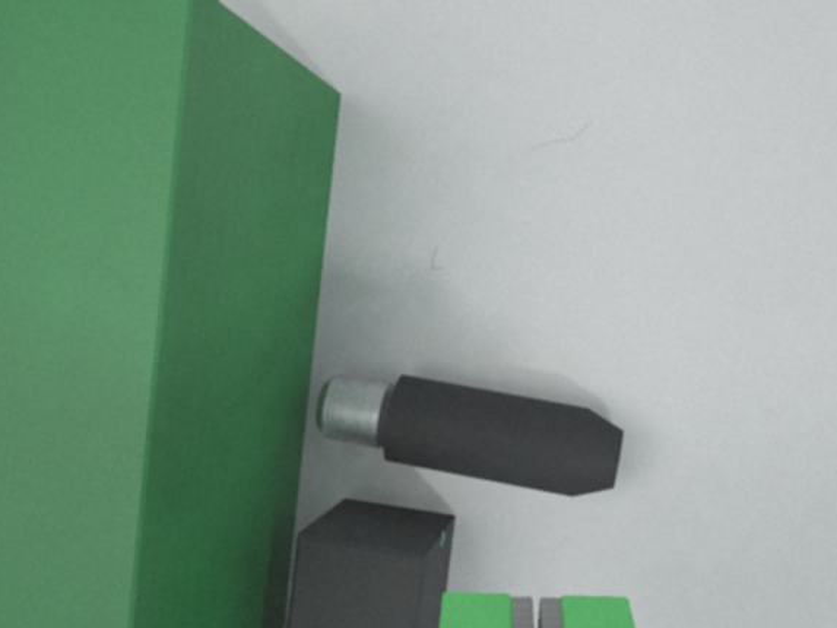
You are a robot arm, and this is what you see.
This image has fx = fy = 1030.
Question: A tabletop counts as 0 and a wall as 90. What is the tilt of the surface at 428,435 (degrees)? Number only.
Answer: 6

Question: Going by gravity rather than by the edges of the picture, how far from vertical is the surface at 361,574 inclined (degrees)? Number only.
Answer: 90

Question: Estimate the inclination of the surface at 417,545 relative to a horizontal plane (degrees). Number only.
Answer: 89

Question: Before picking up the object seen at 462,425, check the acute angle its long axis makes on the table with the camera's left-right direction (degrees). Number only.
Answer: 9

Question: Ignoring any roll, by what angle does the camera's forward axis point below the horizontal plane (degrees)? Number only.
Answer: 79

